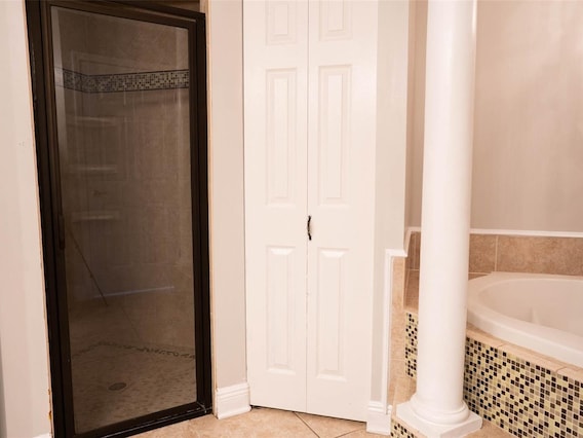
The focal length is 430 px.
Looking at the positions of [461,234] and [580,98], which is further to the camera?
[580,98]

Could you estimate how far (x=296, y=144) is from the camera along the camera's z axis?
2.19 m

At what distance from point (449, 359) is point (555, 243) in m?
1.49

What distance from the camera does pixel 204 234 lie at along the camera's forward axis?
7.54 feet

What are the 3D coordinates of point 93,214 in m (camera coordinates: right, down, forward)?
(-1.29, -0.03, 2.85)

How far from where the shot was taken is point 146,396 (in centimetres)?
247

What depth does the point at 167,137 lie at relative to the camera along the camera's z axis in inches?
104

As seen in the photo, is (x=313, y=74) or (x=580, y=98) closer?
(x=313, y=74)

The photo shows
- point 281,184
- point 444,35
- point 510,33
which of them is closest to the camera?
point 444,35

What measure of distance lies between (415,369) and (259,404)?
0.88 meters

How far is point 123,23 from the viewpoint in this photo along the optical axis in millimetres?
2545

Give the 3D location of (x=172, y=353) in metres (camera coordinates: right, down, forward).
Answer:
(-0.78, 0.88, 2.84)

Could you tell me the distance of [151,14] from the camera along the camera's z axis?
2130mm

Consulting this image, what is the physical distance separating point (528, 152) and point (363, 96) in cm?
129

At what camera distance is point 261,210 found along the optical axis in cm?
228

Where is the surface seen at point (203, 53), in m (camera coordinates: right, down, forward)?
(-0.45, -0.84, 2.20)

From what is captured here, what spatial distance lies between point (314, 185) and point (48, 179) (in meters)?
1.22

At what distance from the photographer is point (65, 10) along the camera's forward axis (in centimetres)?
211

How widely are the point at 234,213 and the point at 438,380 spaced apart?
4.13 ft

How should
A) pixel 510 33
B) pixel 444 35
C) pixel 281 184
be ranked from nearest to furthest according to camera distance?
pixel 444 35 → pixel 281 184 → pixel 510 33

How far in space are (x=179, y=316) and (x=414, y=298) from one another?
147cm

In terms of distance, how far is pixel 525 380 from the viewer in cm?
159

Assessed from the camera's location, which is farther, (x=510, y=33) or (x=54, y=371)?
(x=510, y=33)
